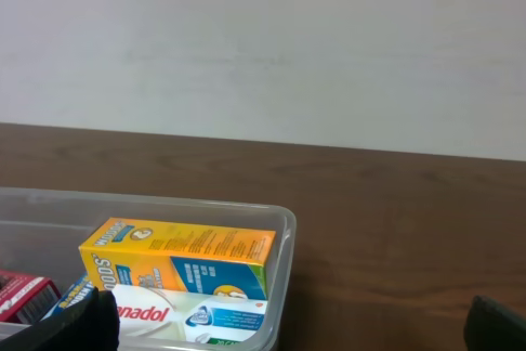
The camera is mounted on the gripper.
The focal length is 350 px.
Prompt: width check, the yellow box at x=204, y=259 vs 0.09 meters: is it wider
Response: no

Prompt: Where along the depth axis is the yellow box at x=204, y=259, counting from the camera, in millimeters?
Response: 237

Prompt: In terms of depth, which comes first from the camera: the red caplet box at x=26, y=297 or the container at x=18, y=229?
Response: red caplet box

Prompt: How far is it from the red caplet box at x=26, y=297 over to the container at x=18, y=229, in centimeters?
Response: 8.7

